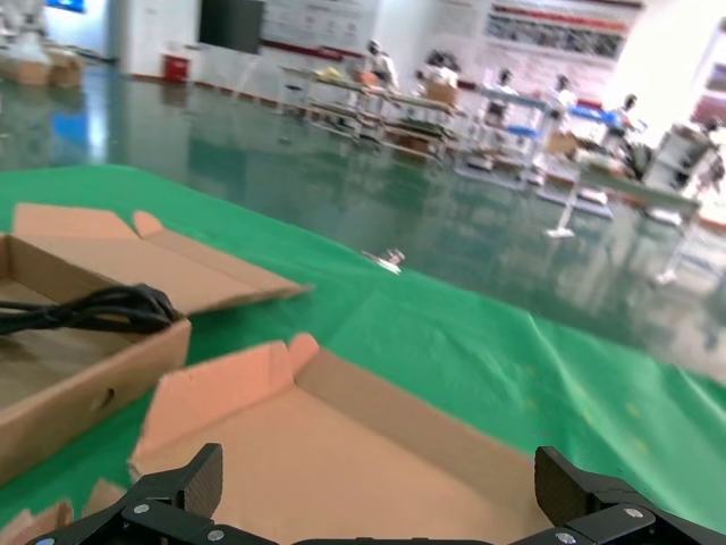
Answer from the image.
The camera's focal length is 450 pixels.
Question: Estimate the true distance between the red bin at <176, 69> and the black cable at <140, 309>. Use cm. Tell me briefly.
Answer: Just about 702.9 centimeters.

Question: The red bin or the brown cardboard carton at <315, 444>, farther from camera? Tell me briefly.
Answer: Probably the red bin.

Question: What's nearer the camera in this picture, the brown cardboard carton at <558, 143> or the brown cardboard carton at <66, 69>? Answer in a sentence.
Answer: The brown cardboard carton at <558, 143> is the nearer one.

